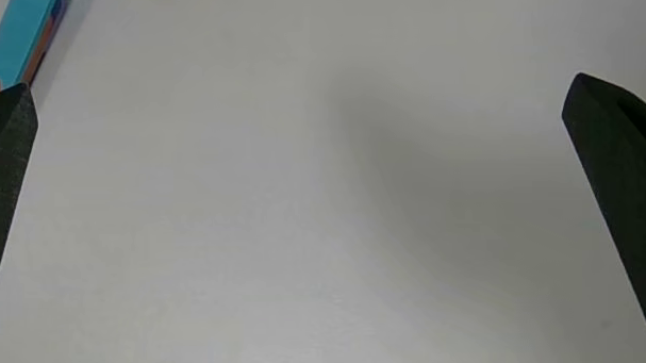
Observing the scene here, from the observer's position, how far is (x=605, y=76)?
248 millimetres

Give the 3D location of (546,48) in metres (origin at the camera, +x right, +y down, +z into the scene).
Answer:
(0.078, -0.048, 0.252)

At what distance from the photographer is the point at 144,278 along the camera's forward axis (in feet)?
0.890

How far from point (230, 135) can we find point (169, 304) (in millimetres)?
70

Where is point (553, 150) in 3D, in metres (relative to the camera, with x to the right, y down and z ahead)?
(0.079, -0.011, 0.248)

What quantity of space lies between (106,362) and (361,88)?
14.6 cm

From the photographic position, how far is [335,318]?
25.5 cm

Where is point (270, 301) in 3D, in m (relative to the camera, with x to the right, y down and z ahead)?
(-0.020, 0.044, 0.261)

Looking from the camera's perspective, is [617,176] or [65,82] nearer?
[617,176]

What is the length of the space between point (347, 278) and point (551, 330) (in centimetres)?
6.9

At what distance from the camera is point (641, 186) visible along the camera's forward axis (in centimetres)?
10.4

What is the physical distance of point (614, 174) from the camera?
0.368 ft

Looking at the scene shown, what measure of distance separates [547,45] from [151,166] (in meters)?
0.156

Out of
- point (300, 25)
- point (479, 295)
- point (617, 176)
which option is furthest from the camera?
point (300, 25)

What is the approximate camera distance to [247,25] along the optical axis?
0.275m

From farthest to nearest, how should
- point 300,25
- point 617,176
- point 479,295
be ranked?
1. point 300,25
2. point 479,295
3. point 617,176

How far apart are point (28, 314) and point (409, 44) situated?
188 mm

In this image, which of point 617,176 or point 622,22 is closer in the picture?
point 617,176

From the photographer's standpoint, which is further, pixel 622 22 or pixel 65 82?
pixel 65 82

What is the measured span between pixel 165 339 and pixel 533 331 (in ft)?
0.436

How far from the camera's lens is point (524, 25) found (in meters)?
0.255

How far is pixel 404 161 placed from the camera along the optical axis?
257mm

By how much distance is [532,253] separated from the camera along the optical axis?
0.246 metres
